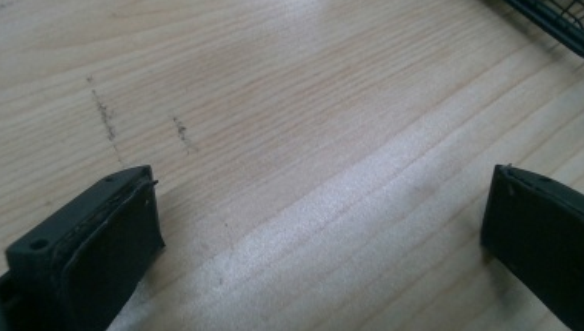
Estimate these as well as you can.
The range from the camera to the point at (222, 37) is 12.7 cm.
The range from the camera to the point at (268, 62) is 12.2 cm.
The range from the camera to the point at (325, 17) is 13.2 cm.
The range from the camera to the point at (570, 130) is 11.1 cm.
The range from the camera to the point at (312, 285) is 9.1 cm.
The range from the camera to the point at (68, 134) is 10.9 cm.
